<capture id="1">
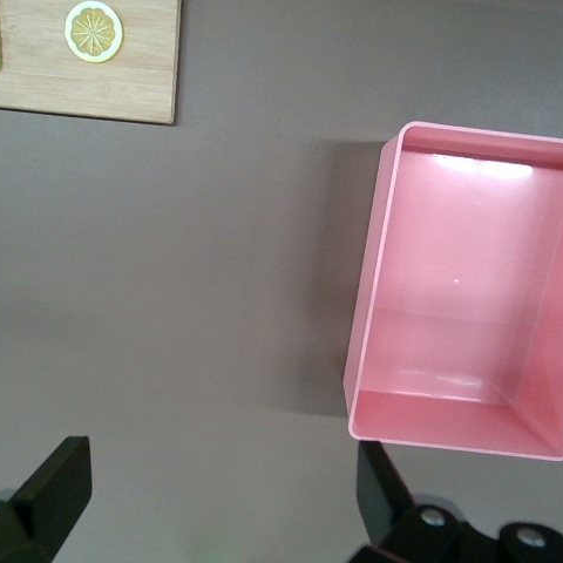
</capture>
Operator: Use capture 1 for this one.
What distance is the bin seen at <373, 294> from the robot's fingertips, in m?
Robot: 0.304 meters.
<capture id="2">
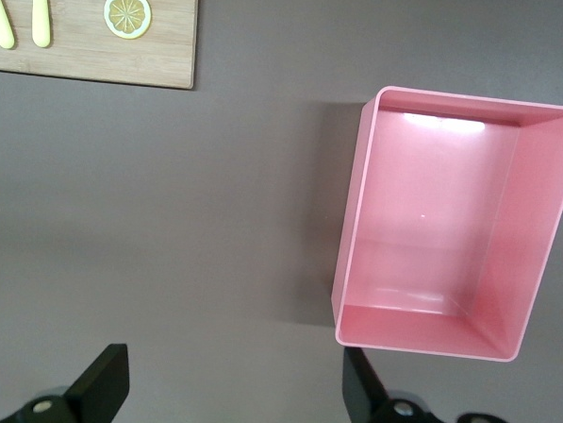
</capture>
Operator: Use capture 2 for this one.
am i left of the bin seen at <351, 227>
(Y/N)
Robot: Y.
